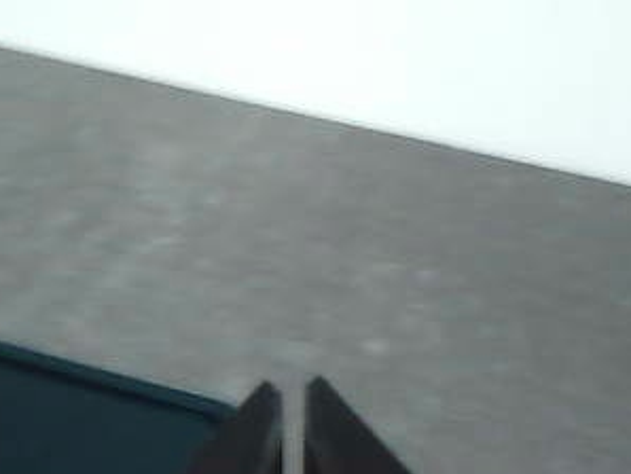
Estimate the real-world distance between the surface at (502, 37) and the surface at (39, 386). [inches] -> 17.1
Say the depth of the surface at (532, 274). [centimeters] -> 62.8
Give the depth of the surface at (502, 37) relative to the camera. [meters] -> 0.719
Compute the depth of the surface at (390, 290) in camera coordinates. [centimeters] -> 59.0
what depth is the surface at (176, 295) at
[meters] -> 0.555
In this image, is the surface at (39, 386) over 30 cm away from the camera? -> yes
